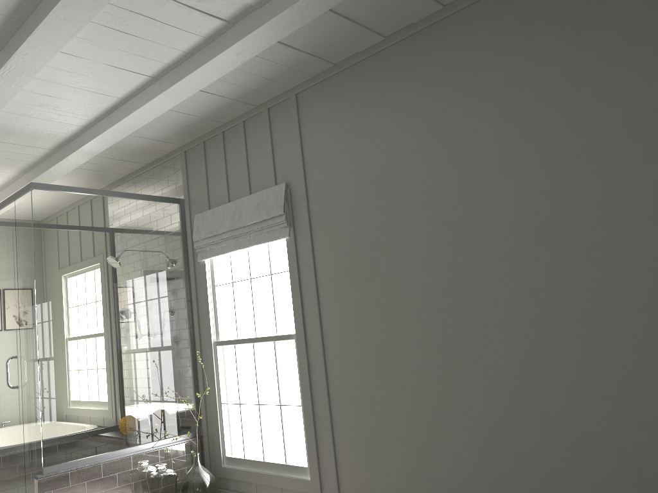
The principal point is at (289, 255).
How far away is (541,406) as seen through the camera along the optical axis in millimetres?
2583

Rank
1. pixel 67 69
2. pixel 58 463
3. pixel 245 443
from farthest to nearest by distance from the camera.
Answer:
1. pixel 245 443
2. pixel 58 463
3. pixel 67 69

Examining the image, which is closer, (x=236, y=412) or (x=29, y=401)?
(x=29, y=401)

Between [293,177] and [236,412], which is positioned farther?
[236,412]

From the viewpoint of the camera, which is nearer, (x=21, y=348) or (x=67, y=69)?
(x=67, y=69)

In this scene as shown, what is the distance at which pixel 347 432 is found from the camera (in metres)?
3.38

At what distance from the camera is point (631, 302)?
2.34 meters

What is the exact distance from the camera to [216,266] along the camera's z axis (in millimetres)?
4397

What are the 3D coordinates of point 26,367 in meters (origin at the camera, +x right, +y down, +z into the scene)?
(-1.76, 0.75, 3.81)

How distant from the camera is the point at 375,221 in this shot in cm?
327

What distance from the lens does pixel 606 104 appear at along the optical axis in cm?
242

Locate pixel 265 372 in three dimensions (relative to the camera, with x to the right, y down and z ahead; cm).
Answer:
(-17, 81, 393)

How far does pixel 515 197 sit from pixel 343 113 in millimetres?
1218

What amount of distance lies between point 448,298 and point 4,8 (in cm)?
253

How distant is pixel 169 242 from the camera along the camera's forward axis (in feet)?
14.9

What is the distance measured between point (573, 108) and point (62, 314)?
10.7 ft

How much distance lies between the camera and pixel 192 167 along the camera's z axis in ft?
15.0

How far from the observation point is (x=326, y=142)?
3.55 meters

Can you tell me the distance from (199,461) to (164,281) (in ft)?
4.48

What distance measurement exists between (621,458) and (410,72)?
212 centimetres

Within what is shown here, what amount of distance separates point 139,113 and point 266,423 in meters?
2.24

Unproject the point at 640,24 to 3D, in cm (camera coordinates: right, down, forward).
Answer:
(144, -95, 233)

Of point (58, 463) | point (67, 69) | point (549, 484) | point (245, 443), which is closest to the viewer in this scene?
point (549, 484)
